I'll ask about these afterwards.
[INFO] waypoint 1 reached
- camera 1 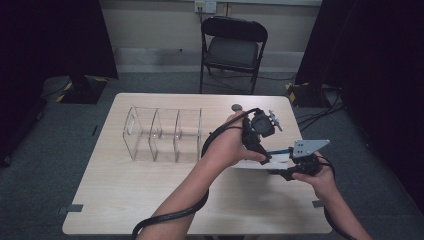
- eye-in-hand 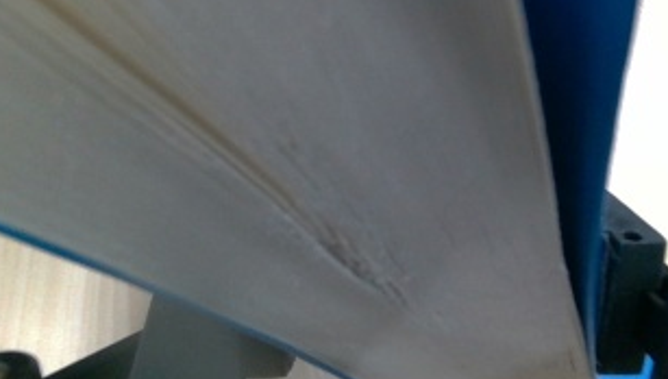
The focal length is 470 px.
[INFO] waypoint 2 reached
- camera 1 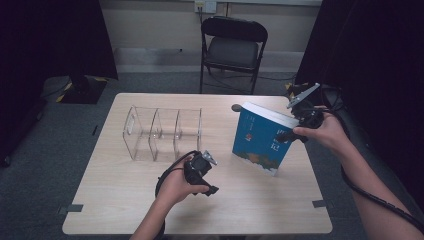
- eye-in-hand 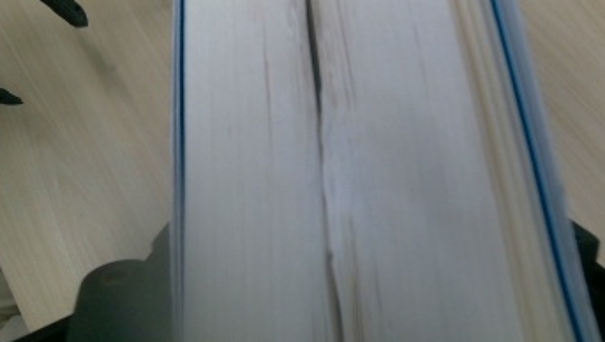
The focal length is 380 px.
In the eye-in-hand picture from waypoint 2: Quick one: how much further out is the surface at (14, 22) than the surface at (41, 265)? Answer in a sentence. The distance from the camera to the surface at (14, 22) exceeds that to the surface at (41, 265) by 5.2 cm.
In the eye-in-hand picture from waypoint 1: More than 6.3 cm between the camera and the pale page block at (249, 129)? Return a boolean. False
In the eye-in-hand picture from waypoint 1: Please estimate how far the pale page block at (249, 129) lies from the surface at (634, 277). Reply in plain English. Straight-line distance, the pale page block at (249, 129) to the surface at (634, 277): 6.3 cm.
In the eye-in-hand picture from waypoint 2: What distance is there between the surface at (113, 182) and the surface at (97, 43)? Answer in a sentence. In the real scene, the surface at (113, 182) and the surface at (97, 43) are separated by 12.6 cm, point to point.
